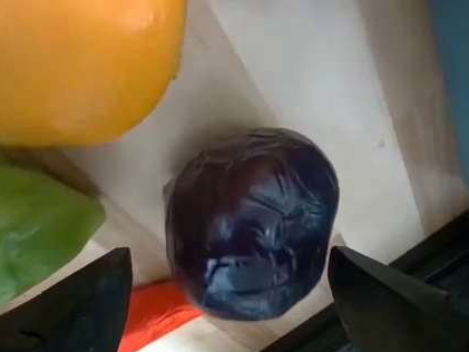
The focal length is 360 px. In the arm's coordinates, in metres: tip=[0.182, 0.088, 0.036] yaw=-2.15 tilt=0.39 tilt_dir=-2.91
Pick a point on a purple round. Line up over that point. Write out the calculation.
Purple round: pixel (251, 224)
Going straight down, the gripper lands at: (232, 264)
Gap right in the picture ~ 0.007 m
Gap up in the picture ~ 0.012 m
Picture right, in the arm's axes = (cos(yaw), sin(yaw)) = (cos(-2.15), sin(-2.15)) = (-0.547, -0.837)
Picture up, in the arm's axes = (-sin(yaw), cos(yaw)) = (0.837, -0.547)
Move = gap right * picture right + gap up * picture up = 0.007 * (-0.547, -0.837) + 0.012 * (0.837, -0.547) = (0.006, -0.012) m
New position = tip + move = (0.182, 0.088) + (0.006, -0.012) = (0.188, 0.076) m
Length of the move = sqrt(0.006**2 + (-0.012)**2) = 0.013 m
Already lined up (within 0.02 m)? 0.013 < 0.02, so yes
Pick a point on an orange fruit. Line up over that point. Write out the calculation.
Orange fruit: pixel (16, 56)
Going straight down, the gripper lands at: (232, 264)
Gap right in the picture ~ -0.043 m
Gap up in the picture ~ 0.064 m
Picture right, in the arm's axes = (cos(yaw), sin(yaw)) = (cos(-2.15), sin(-2.15)) = (-0.547, -0.837)
Picture up, in the arm's axes = (-sin(yaw), cos(yaw)) = (0.837, -0.547)
Move = gap right * picture right + gap up * picture up = -0.043 * (-0.547, -0.837) + 0.064 * (0.837, -0.547) = (0.077, 0.001) m
New position = tip + move = (0.182, 0.088) + (0.077, 0.001) = (0.259, 0.089) m
Length of the move = sqrt(0.077**2 + 0.001**2) = 0.077 m
Already lined up (within 0.02 m)? 0.077 >= 0.02, so no
